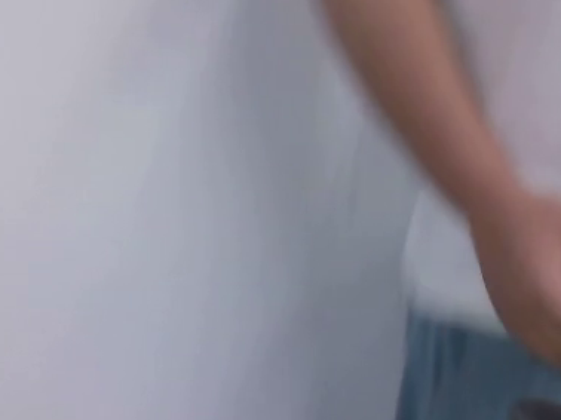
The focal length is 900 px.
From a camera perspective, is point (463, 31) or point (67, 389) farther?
point (67, 389)

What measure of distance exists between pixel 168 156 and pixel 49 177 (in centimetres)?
10.3

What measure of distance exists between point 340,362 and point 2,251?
33.3cm

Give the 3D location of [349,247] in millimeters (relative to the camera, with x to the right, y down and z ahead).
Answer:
(64, 34, 832)

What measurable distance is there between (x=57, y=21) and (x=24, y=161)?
0.12 metres

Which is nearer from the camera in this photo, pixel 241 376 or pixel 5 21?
pixel 5 21

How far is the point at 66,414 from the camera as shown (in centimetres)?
82.4

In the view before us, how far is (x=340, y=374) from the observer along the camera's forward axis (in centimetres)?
86.8

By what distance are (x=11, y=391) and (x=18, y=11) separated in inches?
13.23

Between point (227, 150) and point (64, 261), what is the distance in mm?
174

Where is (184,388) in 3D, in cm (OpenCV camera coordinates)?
(-9.1, 16.9, 84.1)

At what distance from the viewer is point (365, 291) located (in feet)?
2.78

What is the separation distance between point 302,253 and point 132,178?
169 millimetres

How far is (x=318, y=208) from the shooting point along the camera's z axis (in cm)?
81.7

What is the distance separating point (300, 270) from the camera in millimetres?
830

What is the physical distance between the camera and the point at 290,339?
0.85 m

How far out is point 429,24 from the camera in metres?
0.60

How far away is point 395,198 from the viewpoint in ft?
2.71

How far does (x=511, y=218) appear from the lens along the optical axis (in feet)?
1.88

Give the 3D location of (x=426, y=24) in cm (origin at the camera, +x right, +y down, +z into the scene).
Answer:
(9.4, -11.9, 60.1)
